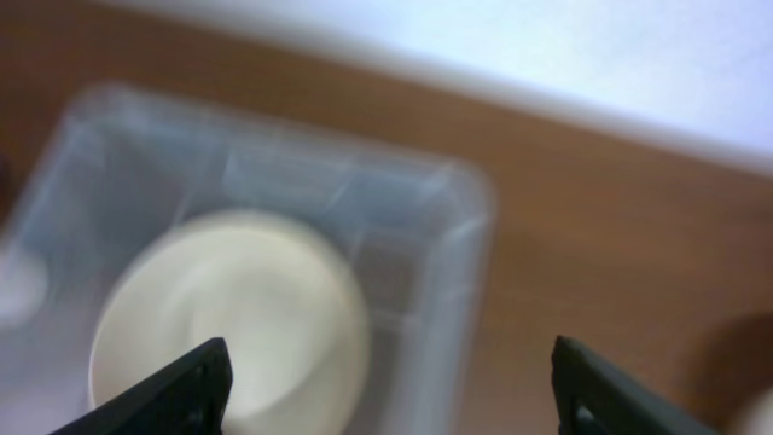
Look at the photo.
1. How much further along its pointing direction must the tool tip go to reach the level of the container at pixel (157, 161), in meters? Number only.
0.239
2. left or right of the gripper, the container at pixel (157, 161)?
left
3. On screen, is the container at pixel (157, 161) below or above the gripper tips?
above
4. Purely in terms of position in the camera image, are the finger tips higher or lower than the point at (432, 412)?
higher
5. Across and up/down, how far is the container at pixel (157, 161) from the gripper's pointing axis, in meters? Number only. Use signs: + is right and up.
[-0.188, -0.021]
